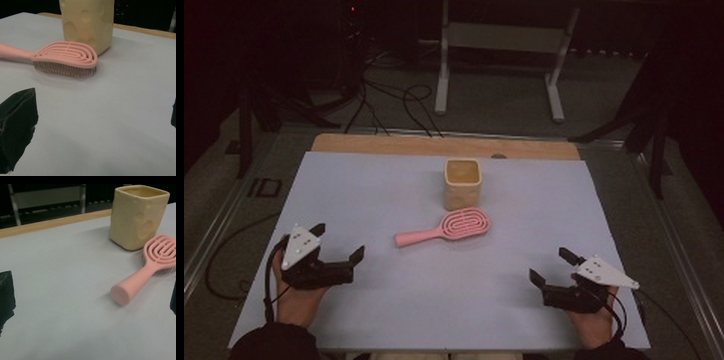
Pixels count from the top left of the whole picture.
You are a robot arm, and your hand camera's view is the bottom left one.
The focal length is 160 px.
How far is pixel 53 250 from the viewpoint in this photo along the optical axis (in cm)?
34.1

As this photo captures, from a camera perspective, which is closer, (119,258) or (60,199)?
(119,258)

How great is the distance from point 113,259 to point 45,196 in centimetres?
161.4

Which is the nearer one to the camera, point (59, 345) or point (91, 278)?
point (59, 345)

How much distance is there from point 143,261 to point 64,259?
151 millimetres

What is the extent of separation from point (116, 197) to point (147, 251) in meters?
0.122

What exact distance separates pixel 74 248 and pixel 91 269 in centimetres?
8.0

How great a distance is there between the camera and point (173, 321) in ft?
0.731

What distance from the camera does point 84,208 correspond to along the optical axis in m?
1.848

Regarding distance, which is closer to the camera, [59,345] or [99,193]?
[59,345]

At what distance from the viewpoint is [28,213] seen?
2.030 meters

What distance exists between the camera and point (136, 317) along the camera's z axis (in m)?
0.223

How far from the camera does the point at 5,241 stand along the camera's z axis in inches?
14.15

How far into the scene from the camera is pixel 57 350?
182mm

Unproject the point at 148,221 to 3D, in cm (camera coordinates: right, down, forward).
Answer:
(11.4, -9.6, 31.0)

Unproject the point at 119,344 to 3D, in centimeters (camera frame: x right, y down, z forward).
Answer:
(3.8, 8.7, 19.4)

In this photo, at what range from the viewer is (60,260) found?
1.027 feet
